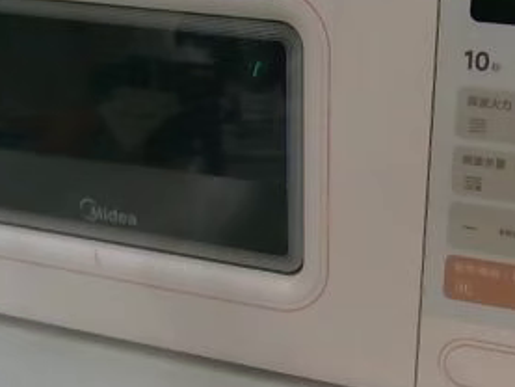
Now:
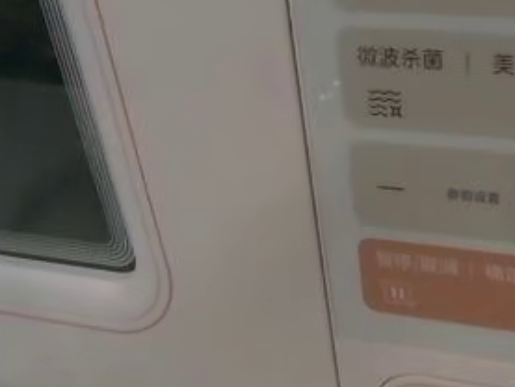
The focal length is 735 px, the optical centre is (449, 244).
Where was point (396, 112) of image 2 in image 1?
[478, 188]
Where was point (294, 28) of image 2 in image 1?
[432, 144]
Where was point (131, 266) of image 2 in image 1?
[298, 270]
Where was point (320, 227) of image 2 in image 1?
[426, 248]
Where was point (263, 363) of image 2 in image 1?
[372, 333]
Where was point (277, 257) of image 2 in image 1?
[397, 265]
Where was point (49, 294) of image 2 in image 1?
[240, 286]
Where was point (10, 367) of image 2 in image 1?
[192, 337]
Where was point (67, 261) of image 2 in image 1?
[256, 266]
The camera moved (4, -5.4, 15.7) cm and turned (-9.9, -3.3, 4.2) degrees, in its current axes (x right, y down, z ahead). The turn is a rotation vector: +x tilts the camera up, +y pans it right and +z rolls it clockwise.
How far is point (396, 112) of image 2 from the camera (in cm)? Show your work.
In image 1: (478, 188)
Lens distortion: small
Without the rotation = (478, 188) rotated by (9.9, 3.3, -4.2) degrees = (513, 53)
Parallax in x = 513 - 396 = 117 px
Pixels from centre = 513 - 449 = 64 px
Depth = (focal length · move right - pixels from centre · move ahead) / parallax = (735 · 4 - 64 · 15.7) / 117 = (2940 - 1004.8) / 117 = 1935.2 / 117 = 16.5 cm
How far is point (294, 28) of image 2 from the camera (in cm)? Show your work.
In image 1: (432, 144)
Lens distortion: small
Without the rotation = (432, 144) rotated by (9.9, 3.3, -4.2) degrees = (462, 10)
Parallax in x = 462 - 294 = 168 px
Pixels from centre = 462 - 449 = 13 px
Depth = (focal length · move right - pixels from centre · move ahead) / parallax = (735 · 4 - 13 · 15.7) / 168 = (2940 - 204.1) / 168 = 2735.9 / 168 = 16.3 cm
